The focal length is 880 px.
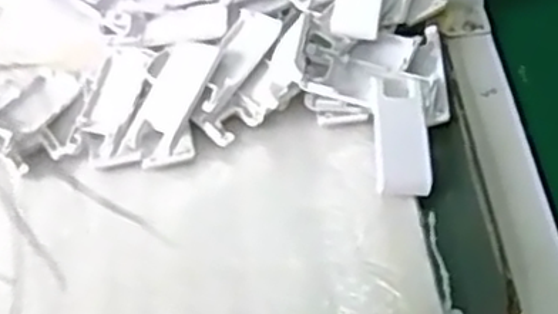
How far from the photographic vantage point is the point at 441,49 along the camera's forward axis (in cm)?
73.5

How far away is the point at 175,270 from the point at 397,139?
18.6 centimetres

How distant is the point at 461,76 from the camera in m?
0.721

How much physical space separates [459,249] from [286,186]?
0.136 meters

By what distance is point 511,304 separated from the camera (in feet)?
1.879

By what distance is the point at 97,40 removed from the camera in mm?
766

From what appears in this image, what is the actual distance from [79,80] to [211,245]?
0.200 meters

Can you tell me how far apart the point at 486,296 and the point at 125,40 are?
36.9 cm

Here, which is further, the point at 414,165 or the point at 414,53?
the point at 414,53

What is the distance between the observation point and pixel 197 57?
0.721 meters

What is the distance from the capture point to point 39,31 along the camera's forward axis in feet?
2.614

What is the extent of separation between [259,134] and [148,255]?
5.06 inches

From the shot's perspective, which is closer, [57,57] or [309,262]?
[309,262]

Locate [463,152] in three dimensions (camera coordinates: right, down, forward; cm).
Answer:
(13.9, -0.3, 65.8)

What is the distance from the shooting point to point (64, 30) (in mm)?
789

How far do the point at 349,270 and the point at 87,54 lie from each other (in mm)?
299

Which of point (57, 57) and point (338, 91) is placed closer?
point (338, 91)

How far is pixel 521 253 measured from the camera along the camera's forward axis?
59.8cm

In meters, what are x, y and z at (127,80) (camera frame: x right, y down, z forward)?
(-0.120, -0.062, 0.725)

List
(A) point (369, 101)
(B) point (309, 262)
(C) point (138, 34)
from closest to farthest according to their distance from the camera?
(B) point (309, 262) → (A) point (369, 101) → (C) point (138, 34)

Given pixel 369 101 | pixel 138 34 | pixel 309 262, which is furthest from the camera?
pixel 138 34

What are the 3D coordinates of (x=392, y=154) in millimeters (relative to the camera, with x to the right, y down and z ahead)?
(84, -2, 651)

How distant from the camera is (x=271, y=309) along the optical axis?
590mm
